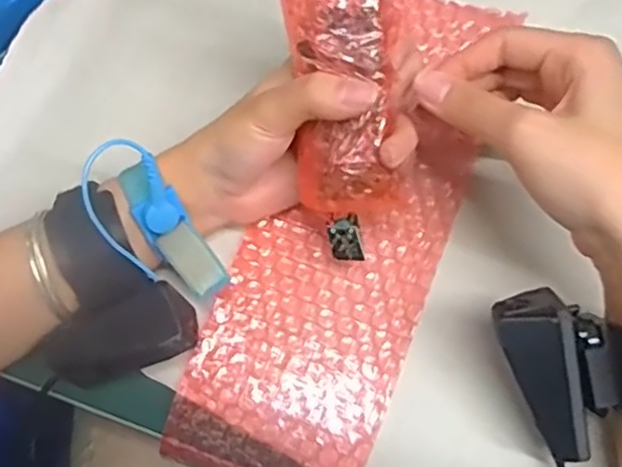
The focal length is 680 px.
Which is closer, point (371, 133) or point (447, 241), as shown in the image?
point (371, 133)

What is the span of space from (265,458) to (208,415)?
3.6cm

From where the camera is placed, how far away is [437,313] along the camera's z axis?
13.44 inches

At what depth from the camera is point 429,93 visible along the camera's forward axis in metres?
0.30

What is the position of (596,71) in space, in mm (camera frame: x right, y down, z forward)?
(108, -60, 272)

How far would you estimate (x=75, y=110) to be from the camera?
391 millimetres

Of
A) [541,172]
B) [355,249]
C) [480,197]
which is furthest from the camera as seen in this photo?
[480,197]

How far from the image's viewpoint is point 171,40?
403 mm

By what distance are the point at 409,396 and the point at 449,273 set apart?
65 mm

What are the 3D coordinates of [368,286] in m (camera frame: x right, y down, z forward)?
(0.029, 0.028, 0.351)

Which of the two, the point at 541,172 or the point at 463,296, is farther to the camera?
the point at 463,296

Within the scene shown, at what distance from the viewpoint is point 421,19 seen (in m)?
0.39

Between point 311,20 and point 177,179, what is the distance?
10.0cm

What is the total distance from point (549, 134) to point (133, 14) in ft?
0.84

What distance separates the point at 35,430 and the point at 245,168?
81.4cm

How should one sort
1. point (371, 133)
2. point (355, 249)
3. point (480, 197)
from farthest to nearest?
point (480, 197) → point (355, 249) → point (371, 133)

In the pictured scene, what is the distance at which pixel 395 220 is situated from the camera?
0.36 meters

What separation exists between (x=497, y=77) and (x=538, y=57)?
1.14 inches

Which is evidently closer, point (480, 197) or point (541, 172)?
point (541, 172)

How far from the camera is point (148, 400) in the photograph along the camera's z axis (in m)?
0.35

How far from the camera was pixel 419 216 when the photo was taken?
358 mm

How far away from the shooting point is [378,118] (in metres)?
0.29

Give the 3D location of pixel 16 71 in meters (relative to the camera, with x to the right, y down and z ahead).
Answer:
(-0.166, -0.091, 0.382)
